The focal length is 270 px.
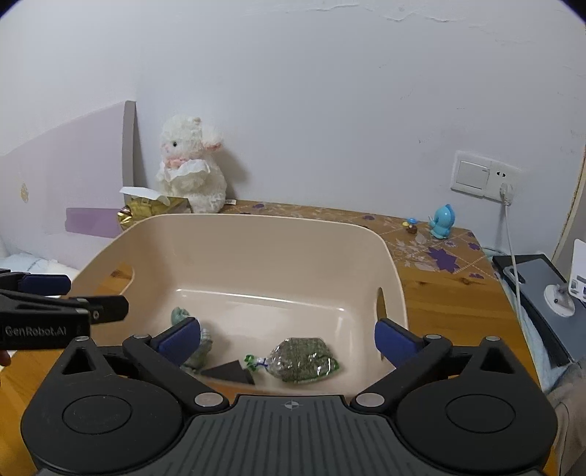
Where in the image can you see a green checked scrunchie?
[181, 315]

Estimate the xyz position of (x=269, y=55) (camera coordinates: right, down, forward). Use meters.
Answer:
(-0.040, -0.417, 0.449)

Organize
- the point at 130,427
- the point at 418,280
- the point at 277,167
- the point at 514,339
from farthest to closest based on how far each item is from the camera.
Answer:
1. the point at 277,167
2. the point at 418,280
3. the point at 514,339
4. the point at 130,427

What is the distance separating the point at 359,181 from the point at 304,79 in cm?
24.5

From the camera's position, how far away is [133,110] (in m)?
0.562

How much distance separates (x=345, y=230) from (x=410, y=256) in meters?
0.219

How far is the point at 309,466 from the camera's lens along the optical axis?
3.9cm

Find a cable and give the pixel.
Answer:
(507, 194)

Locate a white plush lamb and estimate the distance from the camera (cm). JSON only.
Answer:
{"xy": [190, 166], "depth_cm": 50.3}

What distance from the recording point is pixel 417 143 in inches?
18.92

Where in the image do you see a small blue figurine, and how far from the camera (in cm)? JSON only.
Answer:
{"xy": [443, 222], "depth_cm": 47.9}

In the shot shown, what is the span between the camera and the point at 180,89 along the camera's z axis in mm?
522

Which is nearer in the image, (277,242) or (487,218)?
(277,242)

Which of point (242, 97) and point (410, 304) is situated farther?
point (242, 97)

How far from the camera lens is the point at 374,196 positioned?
0.568m

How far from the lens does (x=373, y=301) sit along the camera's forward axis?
0.893ft

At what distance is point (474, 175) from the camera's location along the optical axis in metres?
0.474

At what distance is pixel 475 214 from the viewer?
52.1 cm

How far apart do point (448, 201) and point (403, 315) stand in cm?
47.0

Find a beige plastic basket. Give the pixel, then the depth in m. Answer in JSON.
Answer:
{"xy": [256, 234], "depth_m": 0.318}

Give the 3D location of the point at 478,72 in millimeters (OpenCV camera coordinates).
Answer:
(379, -377, 355)

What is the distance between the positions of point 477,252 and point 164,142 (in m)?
0.683
